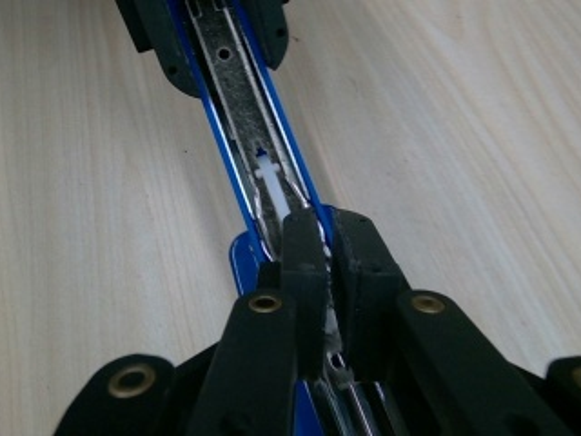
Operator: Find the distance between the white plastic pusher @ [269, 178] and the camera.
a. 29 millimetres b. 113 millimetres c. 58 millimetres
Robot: b.
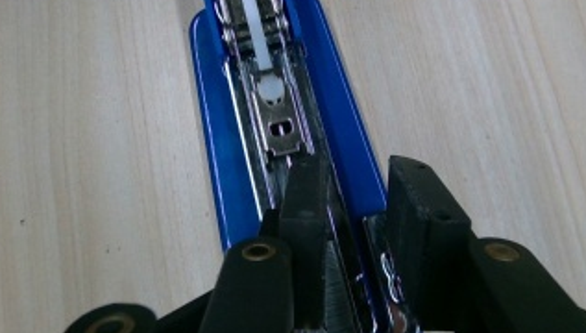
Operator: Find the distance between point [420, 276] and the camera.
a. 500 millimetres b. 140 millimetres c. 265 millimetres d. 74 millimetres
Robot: d.
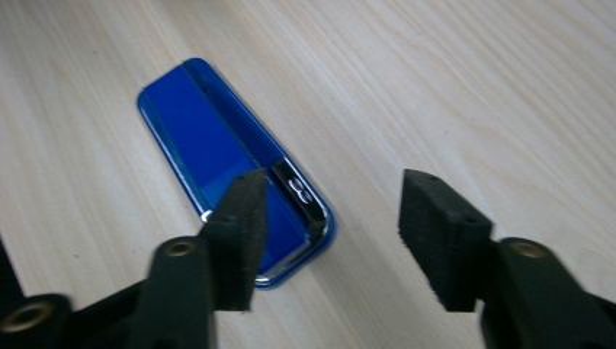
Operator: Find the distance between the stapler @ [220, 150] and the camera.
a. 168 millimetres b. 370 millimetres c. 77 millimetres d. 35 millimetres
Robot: a.
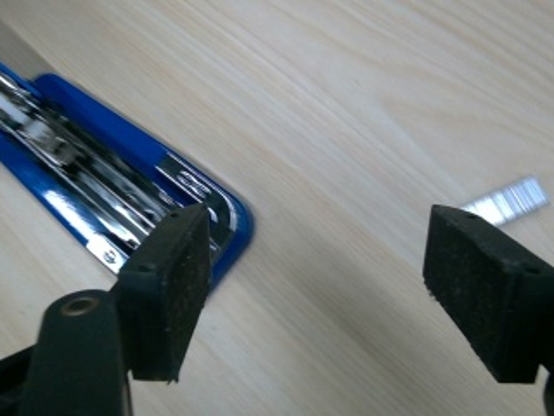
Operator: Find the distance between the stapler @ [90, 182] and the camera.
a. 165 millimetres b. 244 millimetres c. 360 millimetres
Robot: a.
